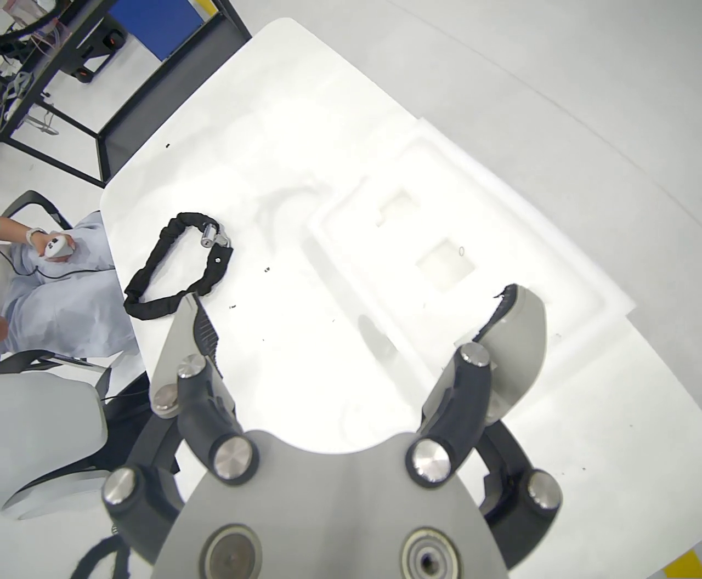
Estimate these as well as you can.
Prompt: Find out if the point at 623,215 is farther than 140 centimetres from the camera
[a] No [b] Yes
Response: a

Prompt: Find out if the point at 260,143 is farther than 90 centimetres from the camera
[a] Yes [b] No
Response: b

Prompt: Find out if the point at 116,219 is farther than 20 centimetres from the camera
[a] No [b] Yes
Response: b

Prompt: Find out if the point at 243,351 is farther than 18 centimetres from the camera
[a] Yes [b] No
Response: a

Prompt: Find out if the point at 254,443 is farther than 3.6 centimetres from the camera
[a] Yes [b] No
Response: a

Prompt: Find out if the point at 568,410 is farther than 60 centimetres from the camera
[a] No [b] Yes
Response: a

